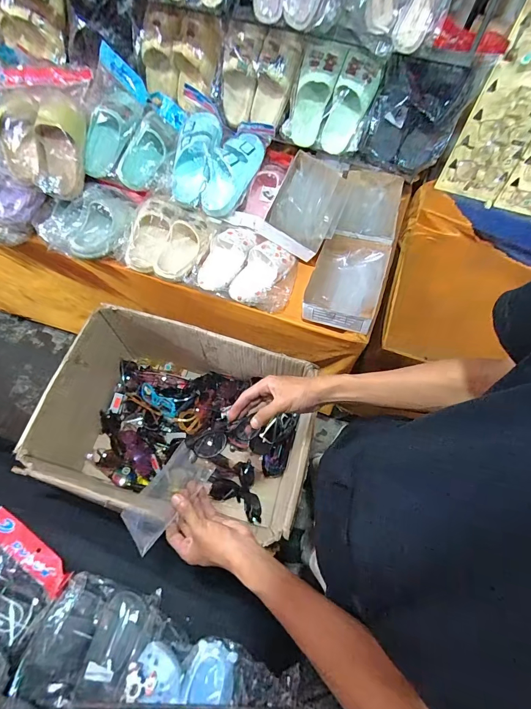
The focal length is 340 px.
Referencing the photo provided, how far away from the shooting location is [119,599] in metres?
0.587

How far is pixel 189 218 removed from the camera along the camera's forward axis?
2.885 feet

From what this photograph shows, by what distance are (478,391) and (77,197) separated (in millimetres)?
962

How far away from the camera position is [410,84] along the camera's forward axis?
75.8 cm

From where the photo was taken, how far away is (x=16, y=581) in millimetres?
587

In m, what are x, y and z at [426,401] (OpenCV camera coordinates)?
(0.216, 0.063, 0.460)

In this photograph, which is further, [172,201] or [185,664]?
[172,201]

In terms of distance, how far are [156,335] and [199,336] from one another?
0.397 ft

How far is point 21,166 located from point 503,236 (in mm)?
1241

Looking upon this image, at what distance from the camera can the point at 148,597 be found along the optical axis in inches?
23.53

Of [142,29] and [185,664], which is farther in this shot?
[142,29]

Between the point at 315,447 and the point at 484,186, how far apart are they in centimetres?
104.1

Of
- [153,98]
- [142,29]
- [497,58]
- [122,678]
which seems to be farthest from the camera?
[153,98]

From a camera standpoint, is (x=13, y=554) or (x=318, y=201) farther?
(x=318, y=201)

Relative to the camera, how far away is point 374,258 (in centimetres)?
84.8

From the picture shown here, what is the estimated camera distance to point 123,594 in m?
0.593

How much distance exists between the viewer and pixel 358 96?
0.819 metres

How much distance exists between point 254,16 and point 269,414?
844 millimetres

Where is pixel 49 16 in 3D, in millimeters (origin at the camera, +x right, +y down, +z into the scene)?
(-593, -925, 943)

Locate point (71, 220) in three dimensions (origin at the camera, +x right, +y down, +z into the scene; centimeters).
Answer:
(-48.0, -33.1, 85.2)

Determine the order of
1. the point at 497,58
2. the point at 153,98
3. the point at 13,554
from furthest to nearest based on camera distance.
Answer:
the point at 153,98 → the point at 497,58 → the point at 13,554

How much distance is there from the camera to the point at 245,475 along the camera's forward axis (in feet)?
2.738

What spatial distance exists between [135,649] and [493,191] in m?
1.264
